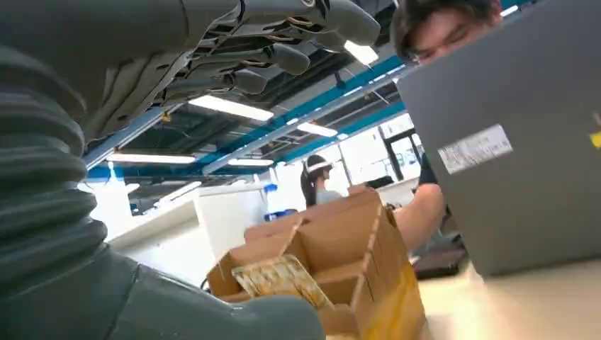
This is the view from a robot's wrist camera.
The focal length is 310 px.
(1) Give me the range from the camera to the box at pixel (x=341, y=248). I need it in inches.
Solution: It's roughly 12.4 inches from the lens.
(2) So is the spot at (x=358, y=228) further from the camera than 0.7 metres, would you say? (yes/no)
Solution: no
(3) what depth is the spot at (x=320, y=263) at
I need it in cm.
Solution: Roughly 32.4 centimetres from the viewpoint.
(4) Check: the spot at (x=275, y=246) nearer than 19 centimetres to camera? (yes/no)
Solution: no
